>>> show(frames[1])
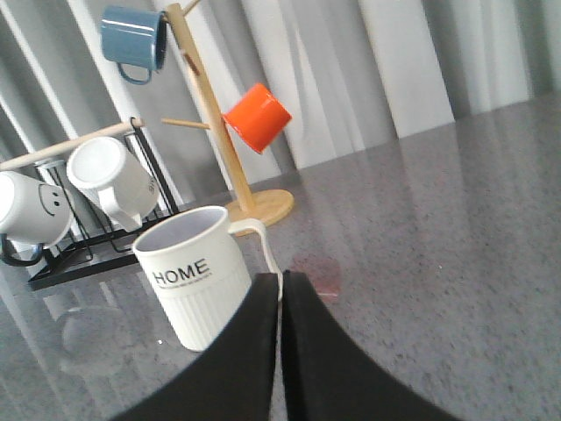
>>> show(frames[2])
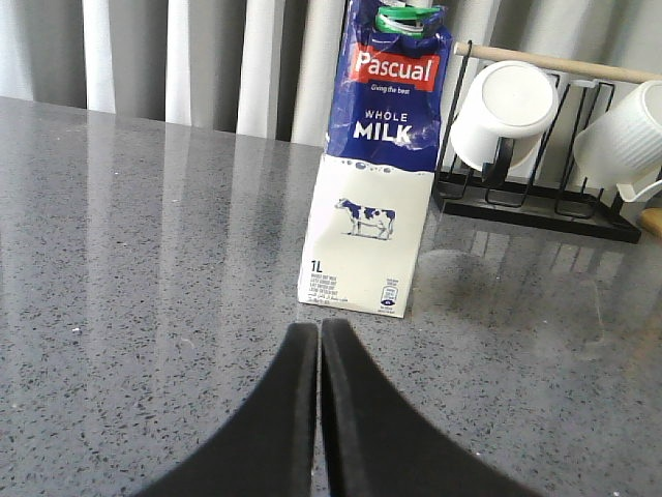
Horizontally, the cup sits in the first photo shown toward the left.
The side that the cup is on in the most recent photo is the right.
